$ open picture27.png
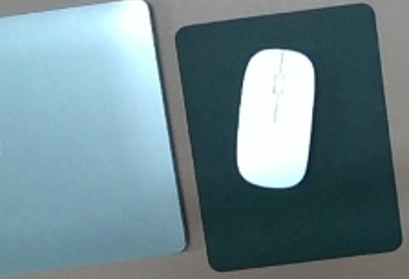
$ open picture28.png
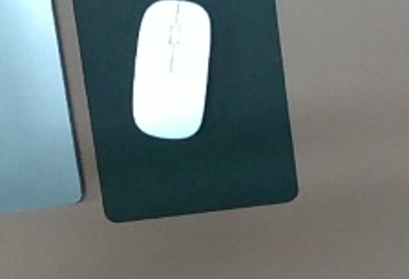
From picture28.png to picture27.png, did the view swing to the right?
No.

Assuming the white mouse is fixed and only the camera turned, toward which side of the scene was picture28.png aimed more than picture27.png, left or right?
Right.

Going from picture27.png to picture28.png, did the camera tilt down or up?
Down.

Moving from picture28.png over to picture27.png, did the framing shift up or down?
Up.

